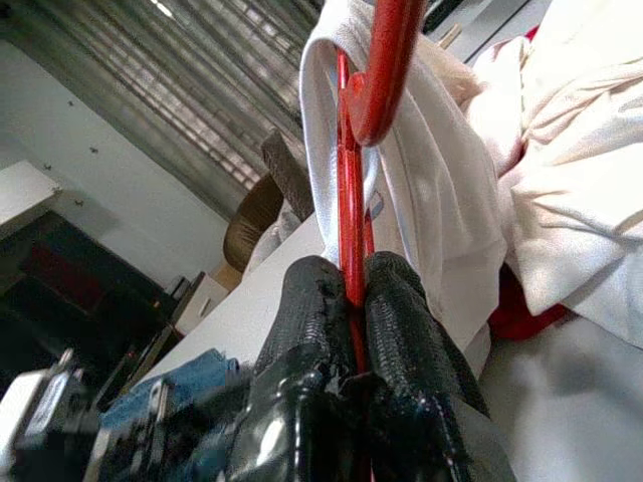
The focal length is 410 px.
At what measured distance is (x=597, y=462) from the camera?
0.164 metres

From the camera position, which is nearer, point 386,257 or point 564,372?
point 386,257

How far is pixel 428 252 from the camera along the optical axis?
154 mm

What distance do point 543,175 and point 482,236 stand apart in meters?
0.047

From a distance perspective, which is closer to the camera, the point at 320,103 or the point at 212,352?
the point at 320,103

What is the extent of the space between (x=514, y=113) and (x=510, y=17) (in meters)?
0.499

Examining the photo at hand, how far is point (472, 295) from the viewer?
0.198 metres

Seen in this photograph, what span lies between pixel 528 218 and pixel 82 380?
0.806 ft

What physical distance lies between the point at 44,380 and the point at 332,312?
0.653ft

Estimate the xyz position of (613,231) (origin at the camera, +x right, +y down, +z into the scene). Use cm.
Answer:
(11.2, -0.2, 15.5)

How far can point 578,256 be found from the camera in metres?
0.180

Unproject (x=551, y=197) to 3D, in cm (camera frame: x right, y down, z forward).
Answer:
(10.7, -1.8, 18.8)

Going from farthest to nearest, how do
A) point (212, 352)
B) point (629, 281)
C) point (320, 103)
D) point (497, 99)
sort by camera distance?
point (212, 352) > point (497, 99) > point (629, 281) > point (320, 103)

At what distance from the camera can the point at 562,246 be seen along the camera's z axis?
18.6 cm

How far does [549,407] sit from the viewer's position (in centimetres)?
19.5

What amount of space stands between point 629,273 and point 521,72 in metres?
0.203

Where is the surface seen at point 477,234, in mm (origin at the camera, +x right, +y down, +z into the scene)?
(72, -1, 187)

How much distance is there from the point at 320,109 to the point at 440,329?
0.294 feet

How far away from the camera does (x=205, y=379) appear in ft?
1.888

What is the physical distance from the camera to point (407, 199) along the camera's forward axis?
14.5cm

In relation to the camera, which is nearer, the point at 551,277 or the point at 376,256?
the point at 376,256

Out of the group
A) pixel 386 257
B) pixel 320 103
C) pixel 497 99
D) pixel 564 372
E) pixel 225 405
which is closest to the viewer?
pixel 386 257

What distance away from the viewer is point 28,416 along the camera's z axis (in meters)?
0.182
